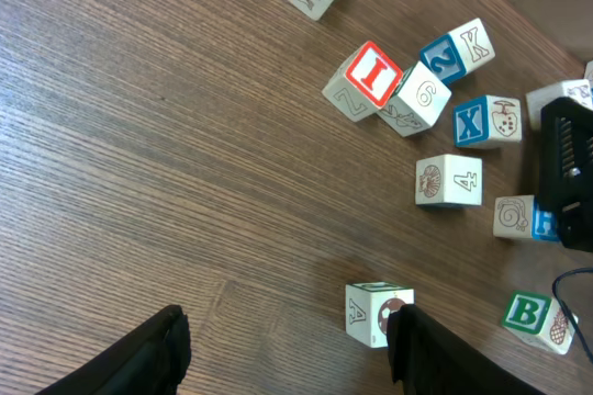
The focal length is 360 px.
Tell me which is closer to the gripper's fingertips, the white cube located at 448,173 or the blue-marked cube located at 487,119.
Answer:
the white cube
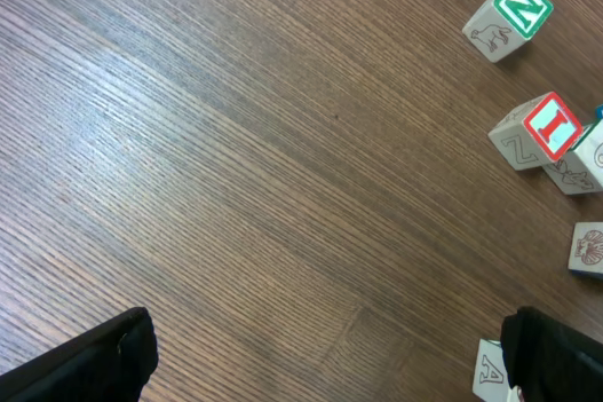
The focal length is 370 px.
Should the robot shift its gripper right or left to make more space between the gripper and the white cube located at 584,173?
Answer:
left
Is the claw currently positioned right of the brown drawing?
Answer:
nope
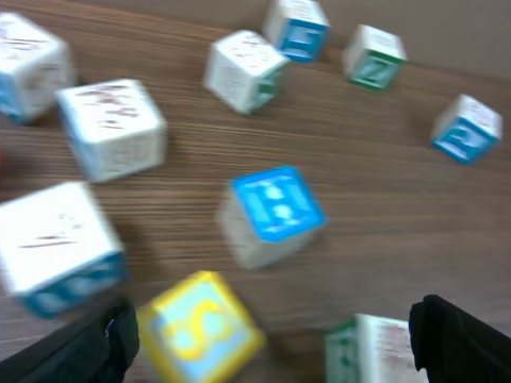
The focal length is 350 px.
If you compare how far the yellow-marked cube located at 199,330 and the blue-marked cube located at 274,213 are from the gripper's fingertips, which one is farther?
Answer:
the blue-marked cube
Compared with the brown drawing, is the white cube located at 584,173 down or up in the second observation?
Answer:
up
